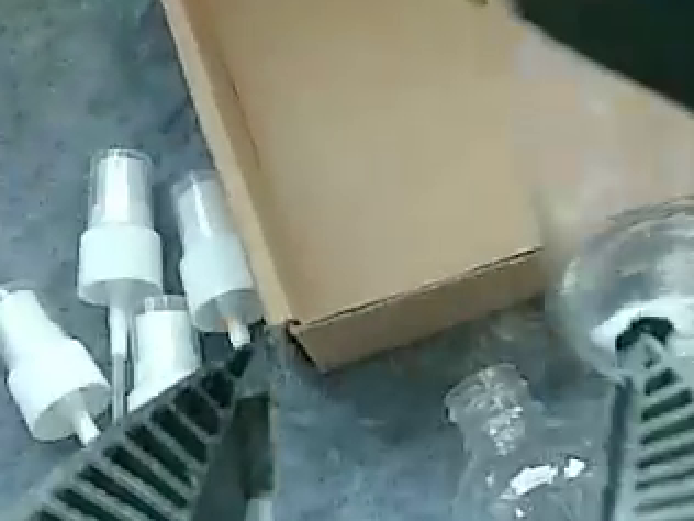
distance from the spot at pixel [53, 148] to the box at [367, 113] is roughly 10 centimetres
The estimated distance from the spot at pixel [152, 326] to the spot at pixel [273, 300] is 5 centimetres.
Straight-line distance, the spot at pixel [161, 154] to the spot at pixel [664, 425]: 21 centimetres.
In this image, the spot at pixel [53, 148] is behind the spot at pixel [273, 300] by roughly 8 centimetres.
